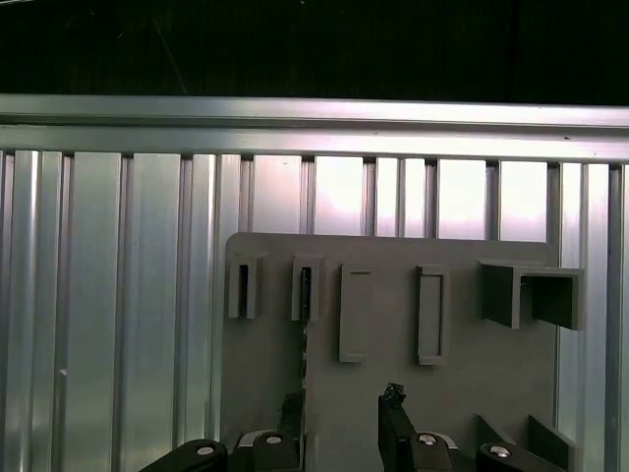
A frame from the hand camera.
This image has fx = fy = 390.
Prompt: Relative to the camera, is the plate at (473, 392) farther off than point (313, 22)? Return a boolean.
Response: False

Prompt: Find the distance between point (608, 322) and the camera.
Response: Approximately 251 mm.

Prompt: Distance of point (286, 432) from the lens?
Response: Approximately 122 mm.

Prompt: How far is point (38, 186) from where the picture was taken?
Response: Approximately 253 mm.

Prompt: What distance is point (445, 114) from the camera at?
Response: Approximately 250 mm.

Prompt: Could you tell me how far apart point (38, 186) and the plate at (473, 392) really are?
Response: Approximately 310 mm.

Prompt: Tell me how far it is between point (231, 188) and point (608, 322).
Response: Approximately 260 mm.

Prompt: If I'm looking through this camera, how far away is point (261, 151)?
Response: Approximately 254 mm.

